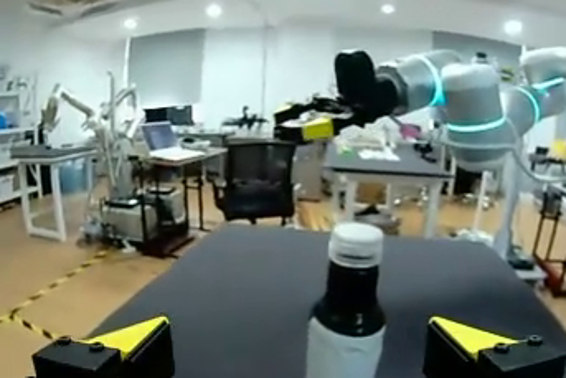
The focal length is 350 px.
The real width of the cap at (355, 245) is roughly 0.04 m.
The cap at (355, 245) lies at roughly 0.24 m from the camera.
